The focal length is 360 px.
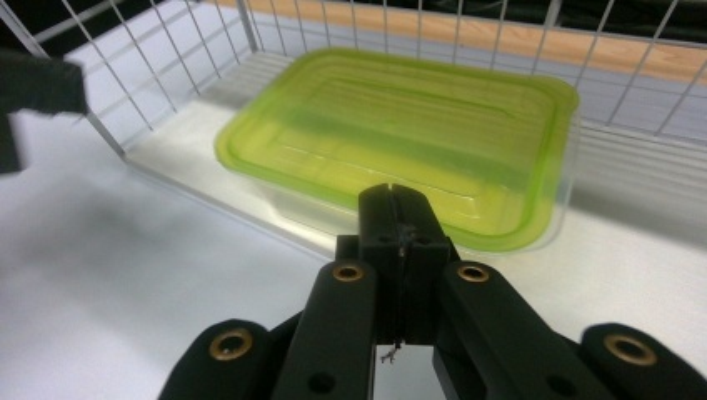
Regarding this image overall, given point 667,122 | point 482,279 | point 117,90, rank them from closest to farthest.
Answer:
point 482,279
point 667,122
point 117,90

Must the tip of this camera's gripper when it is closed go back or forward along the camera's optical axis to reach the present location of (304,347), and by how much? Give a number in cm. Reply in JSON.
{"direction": "back", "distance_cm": 6.0}

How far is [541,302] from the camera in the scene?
160mm

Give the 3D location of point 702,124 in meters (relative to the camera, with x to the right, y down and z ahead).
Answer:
(0.217, -0.047, 0.223)

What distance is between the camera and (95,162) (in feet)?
0.912

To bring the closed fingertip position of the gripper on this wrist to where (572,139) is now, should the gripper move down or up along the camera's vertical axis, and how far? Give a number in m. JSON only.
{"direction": "up", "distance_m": 0.043}

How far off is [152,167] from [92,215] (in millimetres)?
51

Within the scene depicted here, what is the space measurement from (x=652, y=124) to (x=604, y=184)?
6.7cm

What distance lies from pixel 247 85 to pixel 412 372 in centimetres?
24.7

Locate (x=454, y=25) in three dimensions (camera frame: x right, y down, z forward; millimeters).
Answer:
(99, -169, 351)

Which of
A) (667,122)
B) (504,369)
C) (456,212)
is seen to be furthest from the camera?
(667,122)

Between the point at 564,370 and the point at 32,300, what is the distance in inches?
10.37

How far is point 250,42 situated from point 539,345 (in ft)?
1.141

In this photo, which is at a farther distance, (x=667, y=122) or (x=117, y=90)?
(x=117, y=90)

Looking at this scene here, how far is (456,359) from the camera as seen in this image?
6.9cm

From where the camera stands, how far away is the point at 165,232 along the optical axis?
0.226 m

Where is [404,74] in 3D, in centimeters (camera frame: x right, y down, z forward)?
(3.2, -7.8, 22.4)

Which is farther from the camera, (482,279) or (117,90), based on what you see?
(117,90)

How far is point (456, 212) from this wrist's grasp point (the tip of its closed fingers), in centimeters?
9.2

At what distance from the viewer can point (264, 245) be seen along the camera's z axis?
212 mm

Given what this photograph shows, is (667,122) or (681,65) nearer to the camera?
(667,122)

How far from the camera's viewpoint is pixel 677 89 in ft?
0.808

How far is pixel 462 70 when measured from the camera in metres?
0.218

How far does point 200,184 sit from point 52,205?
0.117 metres

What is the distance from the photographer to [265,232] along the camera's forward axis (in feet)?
0.709

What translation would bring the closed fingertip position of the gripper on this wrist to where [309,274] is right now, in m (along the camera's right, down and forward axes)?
(-0.032, 0.034, 0.085)

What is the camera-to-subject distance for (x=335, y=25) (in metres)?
0.372
